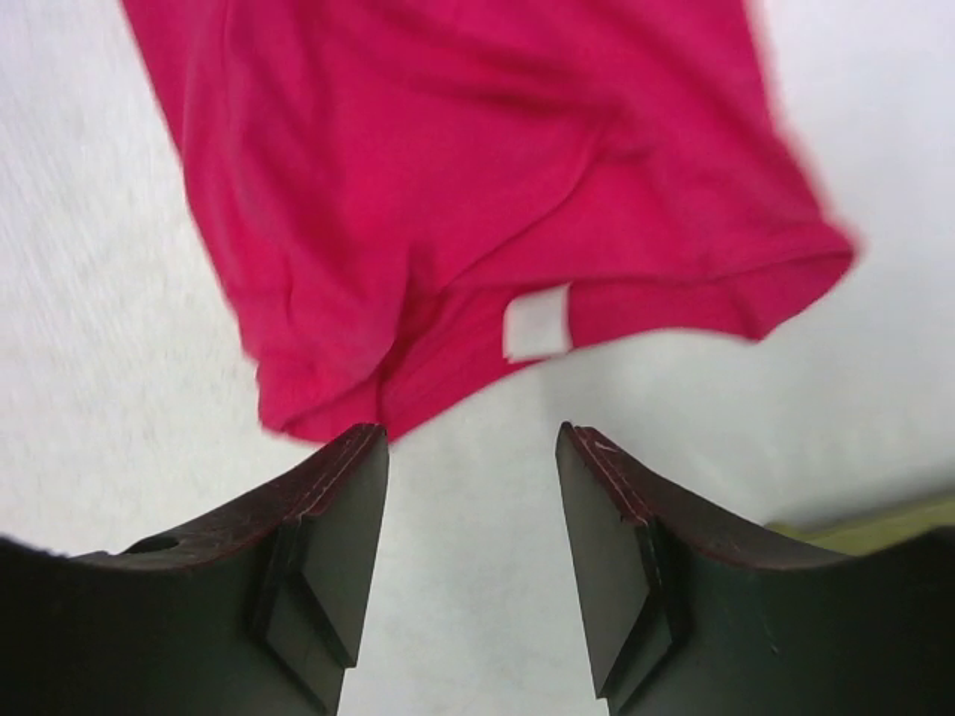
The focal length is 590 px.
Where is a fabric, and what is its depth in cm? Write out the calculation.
Location: (403, 167)
Endpoints: (202, 234), (761, 83)
Span in the image = sqrt((761 - 202)^2 + (234 - 83)^2) = 579 px
Physical span ≈ 22.8 cm
Depth = focal length * physical span / span in the image = 590 * 22.8 / 579 = 23.2 cm
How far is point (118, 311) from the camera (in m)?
0.27
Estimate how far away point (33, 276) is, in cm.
26.2
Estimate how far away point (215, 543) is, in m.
0.07
